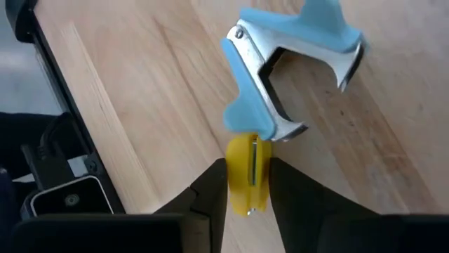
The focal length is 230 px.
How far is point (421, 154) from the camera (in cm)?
7.0
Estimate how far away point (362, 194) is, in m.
0.079
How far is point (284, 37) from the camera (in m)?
0.071
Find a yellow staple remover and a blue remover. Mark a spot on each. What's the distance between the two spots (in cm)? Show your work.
Yellow staple remover: at (247, 176), depth ≈ 8.6 cm
Blue remover: at (250, 101), depth ≈ 8.2 cm
Gap across the image ≈ 2.8 cm
Depth gap = 8.6 − 8.2 = 0.4 cm
Straight-line distance = √(gap across the image² + depth gap²) = √(2.8² + 0.4²) = 2.8 cm
